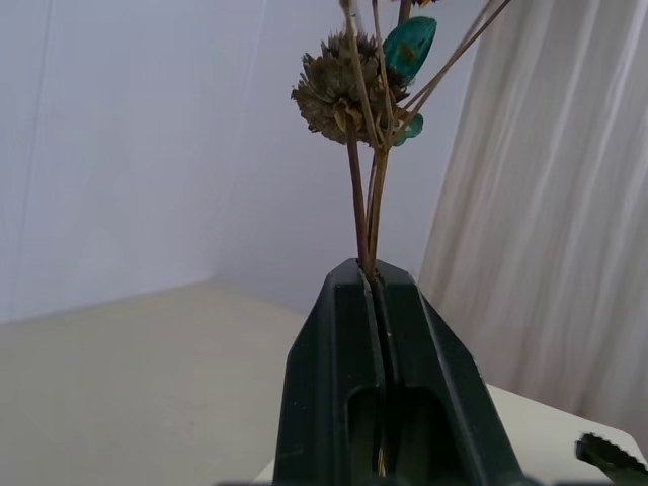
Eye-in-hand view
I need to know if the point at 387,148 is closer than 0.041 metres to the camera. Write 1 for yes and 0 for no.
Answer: 0
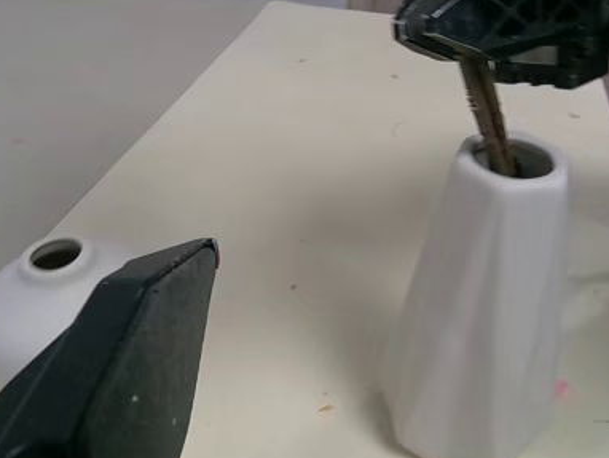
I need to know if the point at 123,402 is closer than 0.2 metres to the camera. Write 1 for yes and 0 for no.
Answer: 1
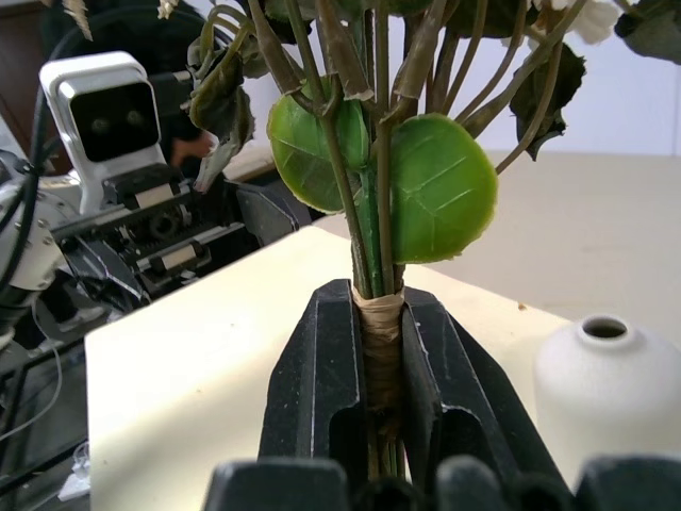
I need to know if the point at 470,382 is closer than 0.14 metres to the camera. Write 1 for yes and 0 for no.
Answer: 1
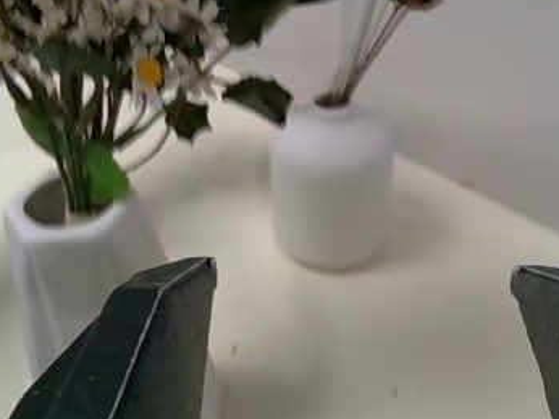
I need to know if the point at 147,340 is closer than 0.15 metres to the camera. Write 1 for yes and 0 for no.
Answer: 1
